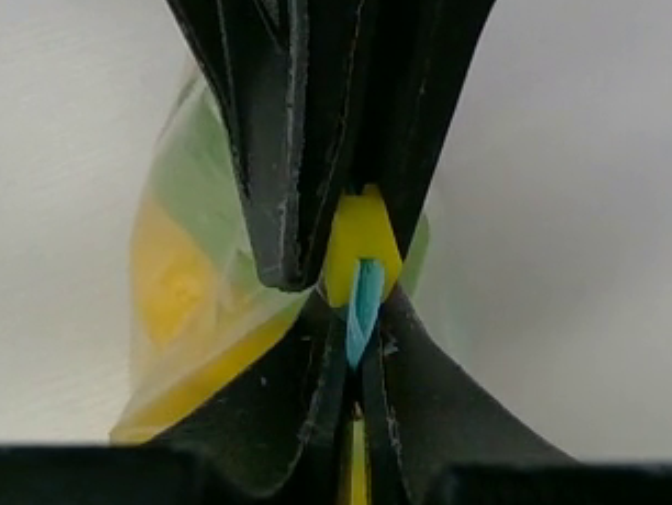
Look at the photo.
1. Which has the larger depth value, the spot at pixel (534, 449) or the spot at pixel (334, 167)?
the spot at pixel (334, 167)
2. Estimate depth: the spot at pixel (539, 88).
approximately 44.4 cm
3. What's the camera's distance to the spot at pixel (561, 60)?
approximately 44.9 cm
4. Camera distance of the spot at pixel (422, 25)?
approximately 10.5 cm
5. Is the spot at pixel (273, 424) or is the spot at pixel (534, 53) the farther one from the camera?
the spot at pixel (534, 53)
